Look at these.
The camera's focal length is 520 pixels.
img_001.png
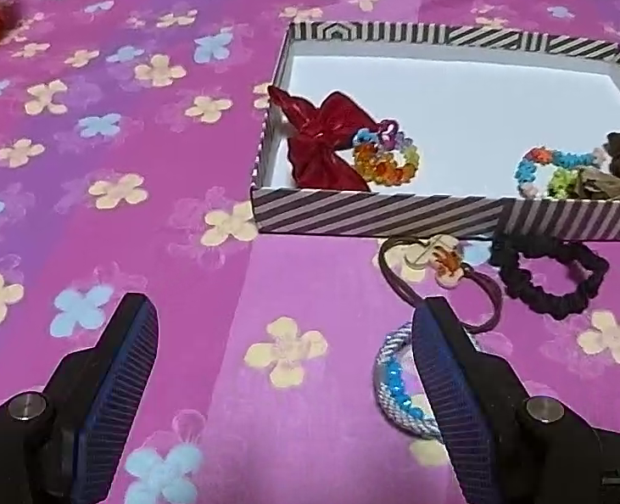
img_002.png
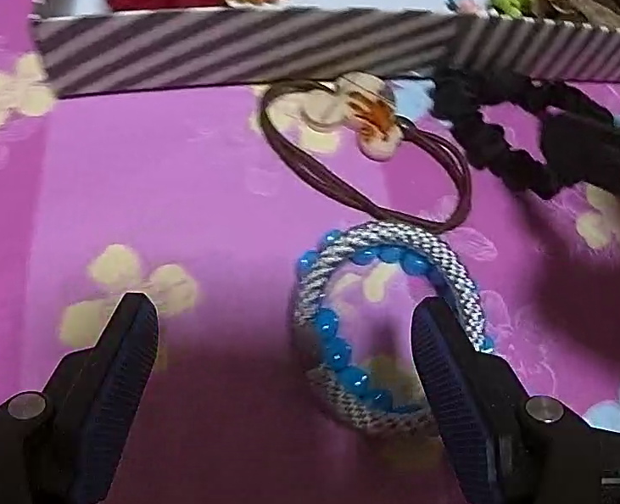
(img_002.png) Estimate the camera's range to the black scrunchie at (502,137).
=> 178mm.
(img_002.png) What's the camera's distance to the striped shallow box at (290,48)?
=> 168mm.
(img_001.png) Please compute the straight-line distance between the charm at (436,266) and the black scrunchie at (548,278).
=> 72mm.
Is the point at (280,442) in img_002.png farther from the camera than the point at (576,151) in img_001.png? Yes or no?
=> No.
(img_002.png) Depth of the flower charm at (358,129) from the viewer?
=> 180mm.
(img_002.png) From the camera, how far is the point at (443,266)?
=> 149mm.
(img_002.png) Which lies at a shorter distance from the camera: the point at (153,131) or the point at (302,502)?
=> The point at (302,502).
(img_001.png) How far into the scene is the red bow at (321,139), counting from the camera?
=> 342mm.
